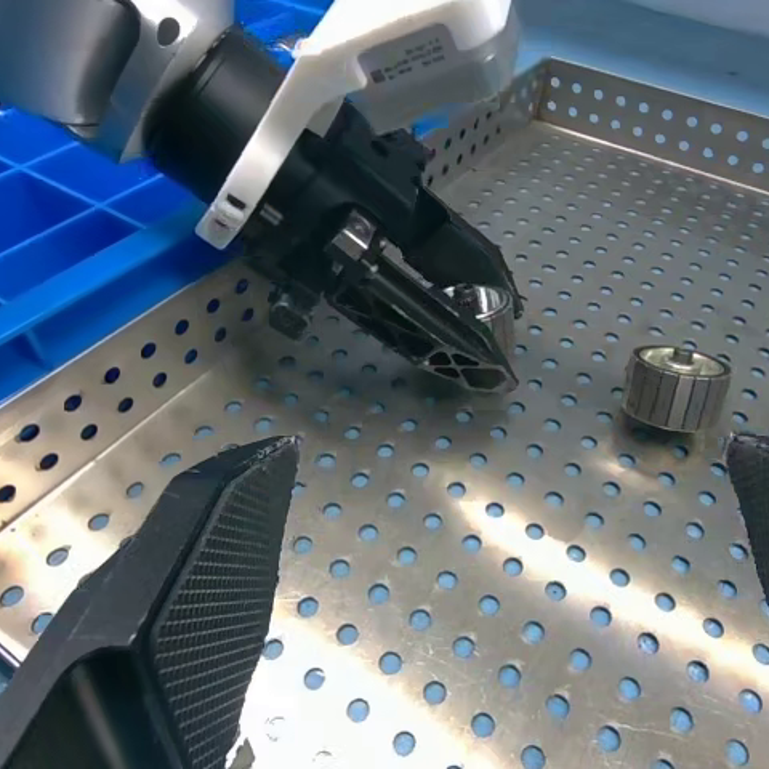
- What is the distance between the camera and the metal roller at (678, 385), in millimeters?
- Approximately 230 mm.
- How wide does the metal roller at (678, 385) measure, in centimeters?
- roughly 3.6 cm
